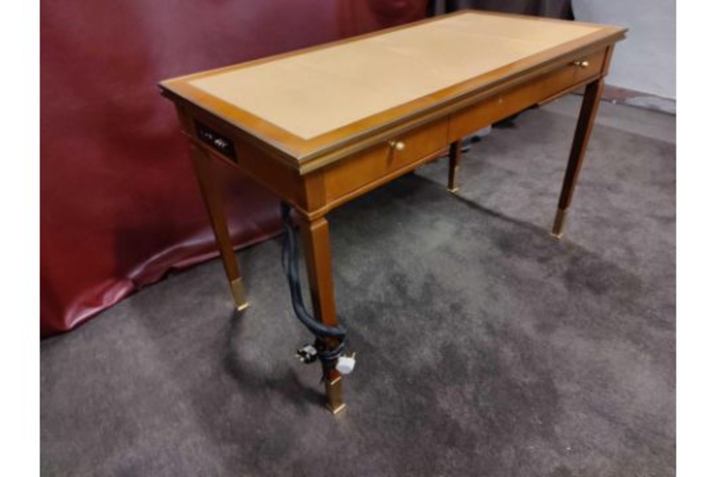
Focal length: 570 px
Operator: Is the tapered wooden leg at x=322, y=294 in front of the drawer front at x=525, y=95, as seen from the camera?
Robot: Yes
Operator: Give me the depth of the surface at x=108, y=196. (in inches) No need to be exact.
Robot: ~86 in
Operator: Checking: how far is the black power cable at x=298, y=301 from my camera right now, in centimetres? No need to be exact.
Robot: ~171 cm
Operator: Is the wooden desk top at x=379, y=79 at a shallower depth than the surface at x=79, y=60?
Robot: Yes
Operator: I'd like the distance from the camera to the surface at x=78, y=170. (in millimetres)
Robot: ~2076 mm
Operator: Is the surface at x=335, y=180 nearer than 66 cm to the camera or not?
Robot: No
